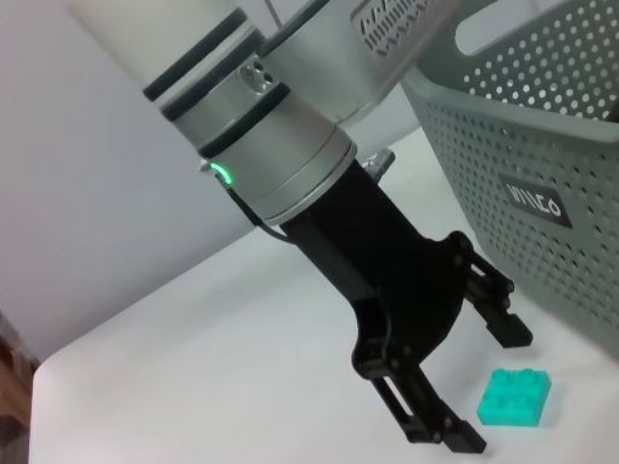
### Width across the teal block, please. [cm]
3.3

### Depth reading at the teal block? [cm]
38.2

